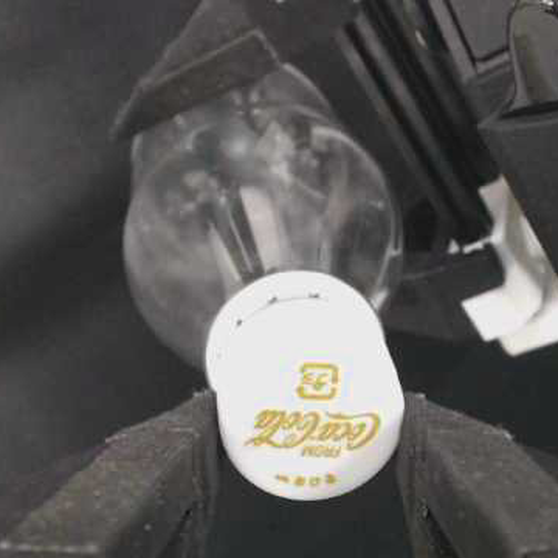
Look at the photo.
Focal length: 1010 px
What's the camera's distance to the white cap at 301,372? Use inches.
6.1
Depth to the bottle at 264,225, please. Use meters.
0.217
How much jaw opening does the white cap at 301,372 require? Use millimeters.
28
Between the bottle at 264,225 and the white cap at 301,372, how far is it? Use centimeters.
7.0
